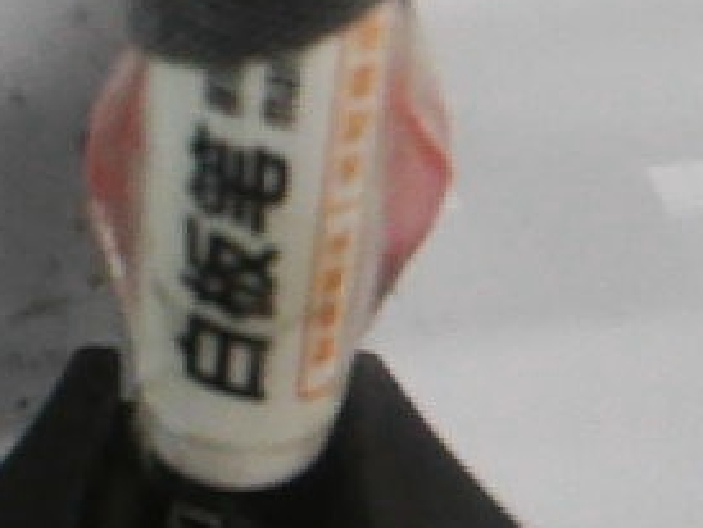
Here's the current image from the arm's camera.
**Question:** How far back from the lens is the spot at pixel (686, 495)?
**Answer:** 17.1 centimeters

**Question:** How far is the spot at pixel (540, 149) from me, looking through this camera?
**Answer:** 13.2 centimeters

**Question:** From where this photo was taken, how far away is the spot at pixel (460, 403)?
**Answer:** 15.7 centimeters

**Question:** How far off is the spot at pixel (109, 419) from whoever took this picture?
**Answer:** 10.2 centimeters

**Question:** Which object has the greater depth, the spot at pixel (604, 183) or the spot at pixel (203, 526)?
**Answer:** The spot at pixel (604, 183)

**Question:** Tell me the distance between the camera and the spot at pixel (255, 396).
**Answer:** 9.1 centimeters

